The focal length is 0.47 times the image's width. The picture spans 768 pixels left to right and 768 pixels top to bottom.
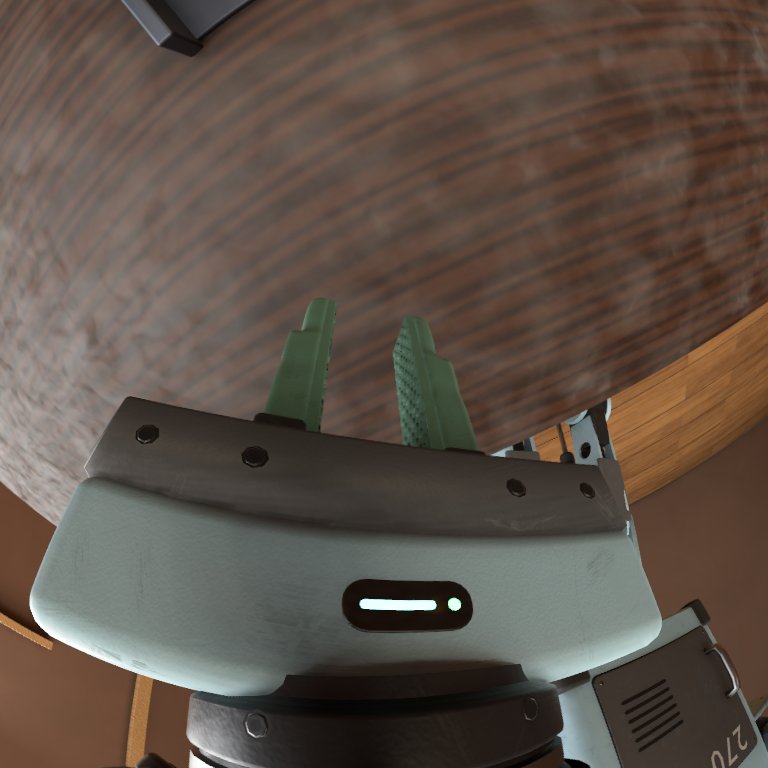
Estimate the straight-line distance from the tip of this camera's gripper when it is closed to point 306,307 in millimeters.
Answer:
79

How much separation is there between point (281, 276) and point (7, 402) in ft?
1.236

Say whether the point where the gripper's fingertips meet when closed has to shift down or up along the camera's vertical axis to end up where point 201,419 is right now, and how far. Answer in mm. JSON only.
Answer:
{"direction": "down", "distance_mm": 30}

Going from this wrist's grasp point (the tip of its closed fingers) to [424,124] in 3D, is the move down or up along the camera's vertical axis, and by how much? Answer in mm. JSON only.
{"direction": "up", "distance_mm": 110}

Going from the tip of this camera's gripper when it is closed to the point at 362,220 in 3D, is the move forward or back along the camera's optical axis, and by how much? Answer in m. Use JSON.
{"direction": "forward", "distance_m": 0.033}

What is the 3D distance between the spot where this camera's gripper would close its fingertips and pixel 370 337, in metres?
0.080

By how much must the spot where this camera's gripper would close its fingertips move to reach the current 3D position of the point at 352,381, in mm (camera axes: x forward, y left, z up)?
(101, 14, -22)

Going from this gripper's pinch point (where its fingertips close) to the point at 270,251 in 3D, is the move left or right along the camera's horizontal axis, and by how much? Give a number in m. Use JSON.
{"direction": "left", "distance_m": 0.058}

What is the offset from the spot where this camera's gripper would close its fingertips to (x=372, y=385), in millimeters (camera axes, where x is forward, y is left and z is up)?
(104, 1, -25)

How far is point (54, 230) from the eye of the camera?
15.8cm

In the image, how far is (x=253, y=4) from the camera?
0.328 ft

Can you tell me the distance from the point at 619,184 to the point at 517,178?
7.2cm

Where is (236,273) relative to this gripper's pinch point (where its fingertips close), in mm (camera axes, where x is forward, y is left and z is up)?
(47, 81, 43)

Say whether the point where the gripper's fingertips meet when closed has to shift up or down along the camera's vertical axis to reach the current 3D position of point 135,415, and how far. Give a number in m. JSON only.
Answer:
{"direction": "down", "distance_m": 0.030}

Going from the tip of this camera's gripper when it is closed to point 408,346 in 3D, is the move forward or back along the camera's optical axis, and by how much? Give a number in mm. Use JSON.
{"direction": "back", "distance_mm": 18}

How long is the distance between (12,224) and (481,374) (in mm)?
381

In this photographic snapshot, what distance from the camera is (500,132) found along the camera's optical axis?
153 millimetres

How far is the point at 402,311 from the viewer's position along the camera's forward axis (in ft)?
0.722

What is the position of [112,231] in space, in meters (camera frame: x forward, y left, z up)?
(0.169, 0.172, 0.097)

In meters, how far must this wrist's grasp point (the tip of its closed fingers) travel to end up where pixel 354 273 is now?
0.067
